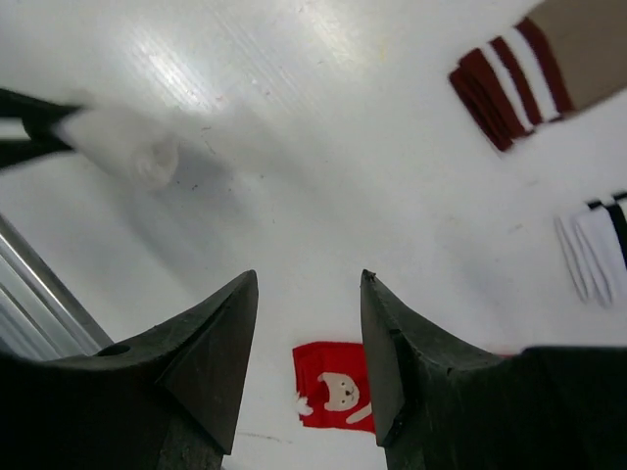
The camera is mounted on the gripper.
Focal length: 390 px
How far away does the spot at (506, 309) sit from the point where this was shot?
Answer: I'd say 317 millimeters.
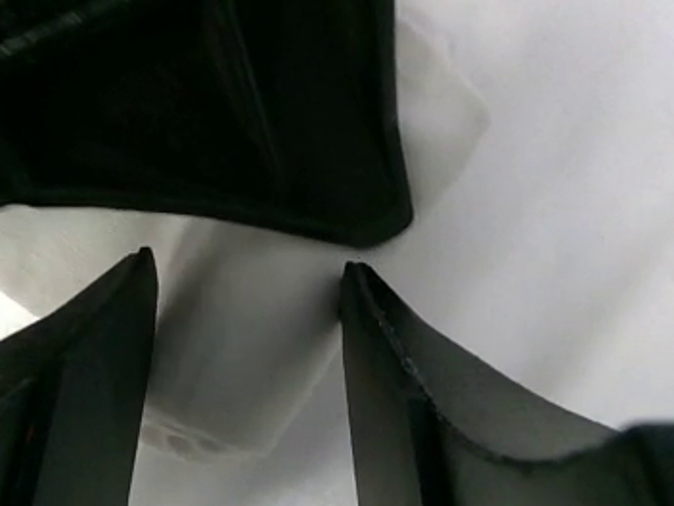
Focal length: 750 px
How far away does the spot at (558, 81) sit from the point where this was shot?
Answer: I'd say 191 millimeters.
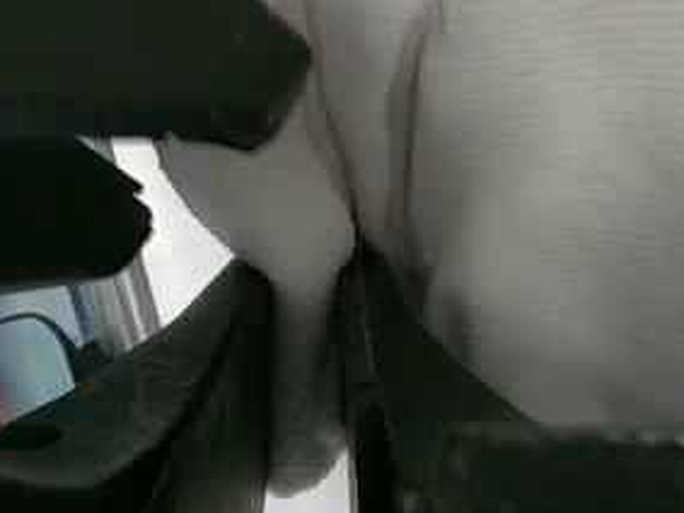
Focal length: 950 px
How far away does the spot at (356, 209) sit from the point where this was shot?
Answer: I'd say 144 millimeters.
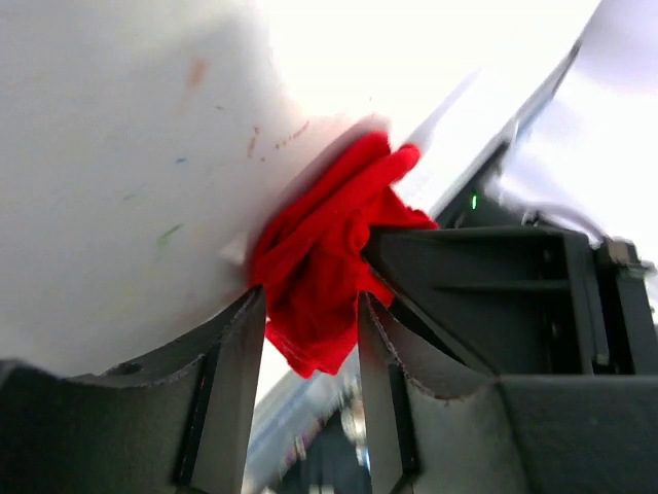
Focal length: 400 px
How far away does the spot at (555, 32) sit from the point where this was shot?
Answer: I'd say 324 millimeters.
